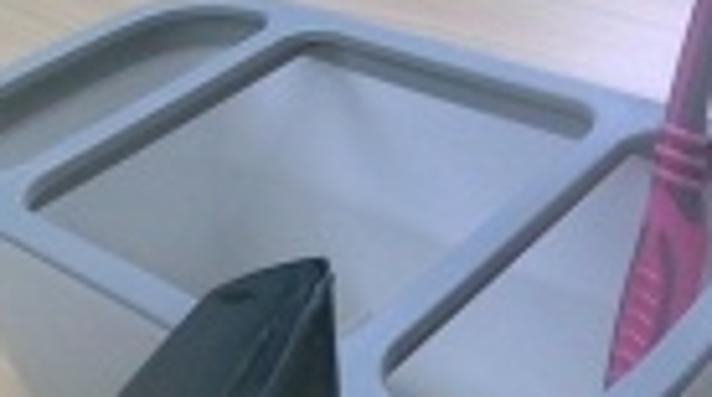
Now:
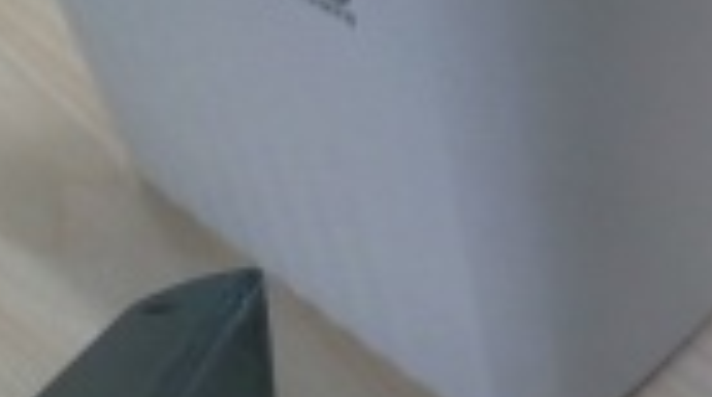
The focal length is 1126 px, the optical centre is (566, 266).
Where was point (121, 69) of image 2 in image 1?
out of view
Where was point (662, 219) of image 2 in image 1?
out of view
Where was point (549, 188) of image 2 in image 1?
out of view
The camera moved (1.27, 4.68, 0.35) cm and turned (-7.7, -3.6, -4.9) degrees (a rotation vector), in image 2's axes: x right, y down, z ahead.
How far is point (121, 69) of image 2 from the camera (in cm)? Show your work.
In image 1: out of view, so can't triangulate
Depth by eye ≈ 22.6 cm
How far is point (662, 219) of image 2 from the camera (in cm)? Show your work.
In image 1: out of view, so can't triangulate
Depth by eye ≈ 18.4 cm
